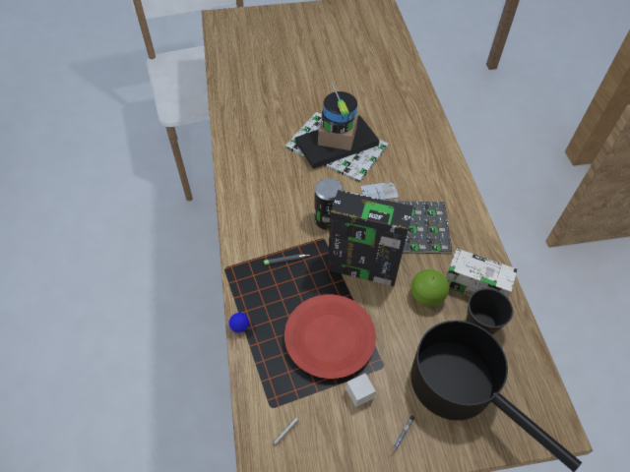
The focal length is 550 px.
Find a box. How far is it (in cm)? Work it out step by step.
Location: (367, 237)
Opposite edges: (330, 229), (404, 246)
Span in pixels = sqrt((404 - 330)^2 + (246 - 229)^2) = 76 px
True span ≈ 15.3 cm
Distance = focal length * true span / span in pixels = 550 * 15.3 / 76 = 110.7 cm
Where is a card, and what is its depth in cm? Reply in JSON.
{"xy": [380, 191], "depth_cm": 140.7}
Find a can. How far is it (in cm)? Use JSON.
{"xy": [334, 108], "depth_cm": 136.2}
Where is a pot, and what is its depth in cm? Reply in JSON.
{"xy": [471, 379], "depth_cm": 111.6}
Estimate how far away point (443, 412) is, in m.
1.05
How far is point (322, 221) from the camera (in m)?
1.31
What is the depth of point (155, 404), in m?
1.88
